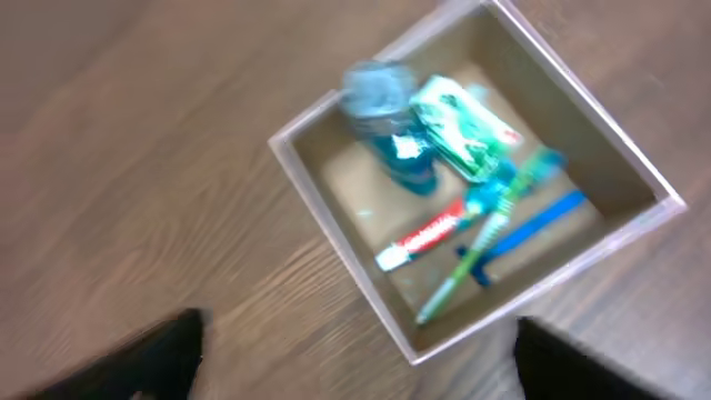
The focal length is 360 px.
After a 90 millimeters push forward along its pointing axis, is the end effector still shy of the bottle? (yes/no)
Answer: yes
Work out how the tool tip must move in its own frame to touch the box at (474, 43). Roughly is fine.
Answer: right 102 millimeters, then up 57 millimeters, then forward 265 millimeters
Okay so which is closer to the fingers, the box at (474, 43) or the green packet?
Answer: the green packet
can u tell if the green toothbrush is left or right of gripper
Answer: right
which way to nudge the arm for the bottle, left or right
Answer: right
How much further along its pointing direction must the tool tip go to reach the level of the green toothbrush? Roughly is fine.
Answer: 218 millimeters
